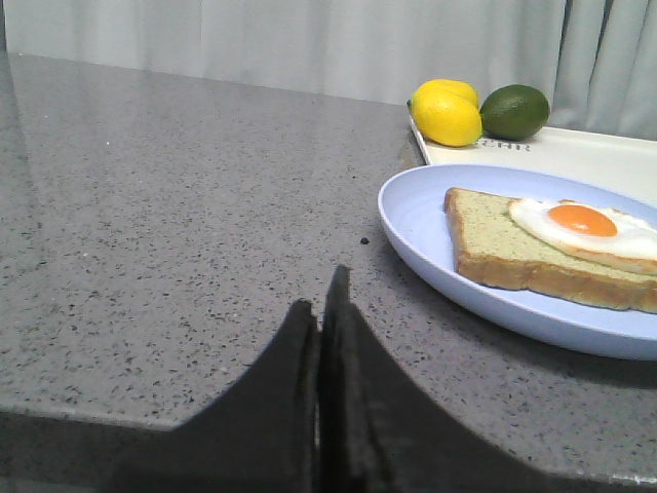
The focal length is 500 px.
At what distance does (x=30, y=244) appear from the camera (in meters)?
0.284

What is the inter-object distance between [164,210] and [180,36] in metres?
0.473

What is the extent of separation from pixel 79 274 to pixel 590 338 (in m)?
0.249

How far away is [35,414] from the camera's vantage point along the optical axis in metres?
0.183

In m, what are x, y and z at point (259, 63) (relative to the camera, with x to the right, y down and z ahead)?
(-0.102, -0.234, 0.737)

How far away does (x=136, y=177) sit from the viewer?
1.277 feet

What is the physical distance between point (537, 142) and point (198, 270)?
499mm

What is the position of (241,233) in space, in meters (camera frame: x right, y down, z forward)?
(-0.057, 0.006, 0.326)

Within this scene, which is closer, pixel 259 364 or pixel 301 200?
pixel 259 364

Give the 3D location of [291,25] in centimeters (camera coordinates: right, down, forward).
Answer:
(-5.4, -28.0, 71.4)

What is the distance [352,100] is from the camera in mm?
752

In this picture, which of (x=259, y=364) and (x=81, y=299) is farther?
(x=81, y=299)

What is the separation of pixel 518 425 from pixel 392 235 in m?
0.116

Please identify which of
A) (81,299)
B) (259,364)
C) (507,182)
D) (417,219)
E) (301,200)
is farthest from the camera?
(507,182)

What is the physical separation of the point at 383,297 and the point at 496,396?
0.080 meters

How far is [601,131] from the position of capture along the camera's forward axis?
30.12 inches

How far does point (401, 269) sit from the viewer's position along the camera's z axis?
307mm

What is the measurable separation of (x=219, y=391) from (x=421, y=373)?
8.8 centimetres

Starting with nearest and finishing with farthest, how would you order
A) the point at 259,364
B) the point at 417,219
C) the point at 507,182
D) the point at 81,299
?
the point at 259,364 → the point at 81,299 → the point at 417,219 → the point at 507,182

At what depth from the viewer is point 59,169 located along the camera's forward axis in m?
0.384

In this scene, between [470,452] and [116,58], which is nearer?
[470,452]

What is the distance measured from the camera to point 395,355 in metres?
0.245

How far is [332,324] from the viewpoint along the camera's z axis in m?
0.112
